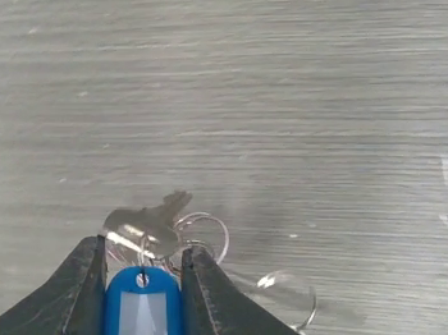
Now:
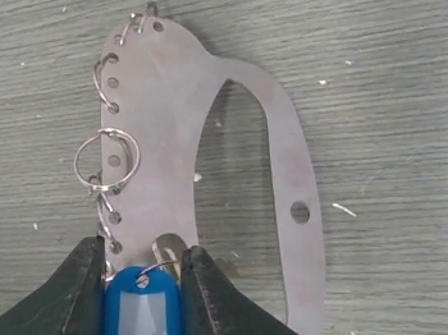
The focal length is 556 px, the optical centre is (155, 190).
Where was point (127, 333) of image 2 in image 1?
moved
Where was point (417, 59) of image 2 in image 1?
[360, 231]
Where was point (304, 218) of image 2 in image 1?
hidden
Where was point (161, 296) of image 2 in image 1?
moved
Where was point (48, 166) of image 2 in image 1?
hidden
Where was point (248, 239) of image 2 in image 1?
out of view
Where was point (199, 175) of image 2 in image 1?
hidden
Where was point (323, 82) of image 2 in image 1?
[294, 235]
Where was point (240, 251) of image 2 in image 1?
out of view
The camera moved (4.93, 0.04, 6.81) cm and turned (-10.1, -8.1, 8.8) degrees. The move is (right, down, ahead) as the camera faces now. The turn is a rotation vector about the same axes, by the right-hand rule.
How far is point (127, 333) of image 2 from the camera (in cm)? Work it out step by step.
Match in image 1: it moved, so can't triangulate
Estimated depth ≈ 12.8 cm
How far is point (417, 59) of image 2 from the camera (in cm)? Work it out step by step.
Match in image 1: (360, 231)
Lens distortion: small
Corrected for the turn = (360, 231) rotated by (10.1, 8.1, -8.8) degrees = (453, 92)
Parallax in x = 453 - 417 = 36 px
Pixels from centre = 453 - 155 = 298 px
Depth = (focal length × move right - pixels from centre × move ahead) / parallax = (556 × 4.93 - 298 × 6.81) / 36 = (2741.08 - 2029.38) / 36 = 711.7 / 36 = 19.8 cm
